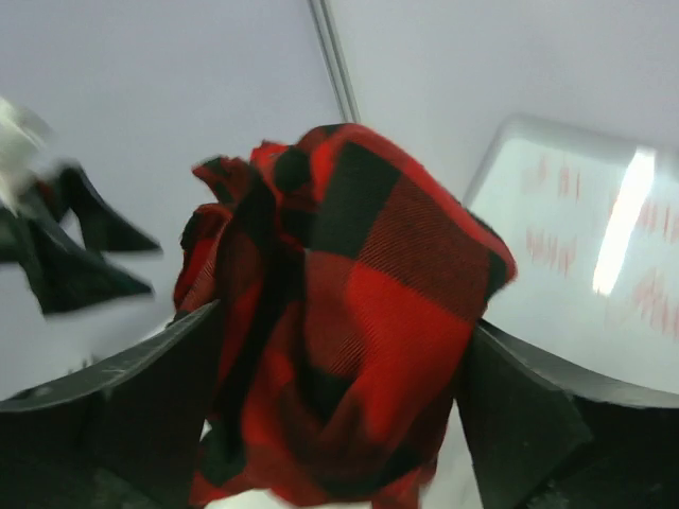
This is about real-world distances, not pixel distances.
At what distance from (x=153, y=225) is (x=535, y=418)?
78.7cm

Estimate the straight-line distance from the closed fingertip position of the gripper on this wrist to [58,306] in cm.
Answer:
31.2

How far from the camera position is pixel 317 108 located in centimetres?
85.5

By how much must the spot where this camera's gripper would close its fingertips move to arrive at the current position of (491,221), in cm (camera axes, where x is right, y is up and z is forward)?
(23.8, 7.4, 48.3)

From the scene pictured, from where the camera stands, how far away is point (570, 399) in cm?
6.8

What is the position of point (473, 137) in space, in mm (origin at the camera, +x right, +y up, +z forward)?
(224, 195, 681)

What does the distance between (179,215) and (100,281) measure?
0.451m

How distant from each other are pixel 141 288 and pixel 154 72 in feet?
1.443

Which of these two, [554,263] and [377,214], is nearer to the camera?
[377,214]

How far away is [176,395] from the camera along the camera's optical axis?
105 millimetres

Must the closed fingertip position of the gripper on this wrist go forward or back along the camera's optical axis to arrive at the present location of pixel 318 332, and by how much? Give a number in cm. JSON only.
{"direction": "back", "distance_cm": 3.0}

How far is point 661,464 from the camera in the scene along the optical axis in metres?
0.054

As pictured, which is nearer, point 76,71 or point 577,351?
point 577,351

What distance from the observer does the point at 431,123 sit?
0.743 meters

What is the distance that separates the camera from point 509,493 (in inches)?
3.66

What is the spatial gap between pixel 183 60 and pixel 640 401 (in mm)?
761

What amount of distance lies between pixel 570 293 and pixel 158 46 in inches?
27.70

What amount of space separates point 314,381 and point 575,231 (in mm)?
539

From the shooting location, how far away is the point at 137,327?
2.738 feet

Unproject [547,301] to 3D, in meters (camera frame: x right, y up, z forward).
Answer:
(0.282, -0.062, 0.553)

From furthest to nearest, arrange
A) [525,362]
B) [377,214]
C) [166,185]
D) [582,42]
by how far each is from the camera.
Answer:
[166,185], [582,42], [377,214], [525,362]

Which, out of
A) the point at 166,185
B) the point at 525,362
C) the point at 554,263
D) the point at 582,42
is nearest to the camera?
the point at 525,362

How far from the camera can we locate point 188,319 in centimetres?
12.4

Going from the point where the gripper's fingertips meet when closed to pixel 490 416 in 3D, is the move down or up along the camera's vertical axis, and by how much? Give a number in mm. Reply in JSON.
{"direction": "down", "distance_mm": 20}

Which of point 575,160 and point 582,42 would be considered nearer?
point 582,42

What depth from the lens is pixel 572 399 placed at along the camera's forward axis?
0.068 m

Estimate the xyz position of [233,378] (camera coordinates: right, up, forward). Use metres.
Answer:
(-0.035, -0.042, 0.141)
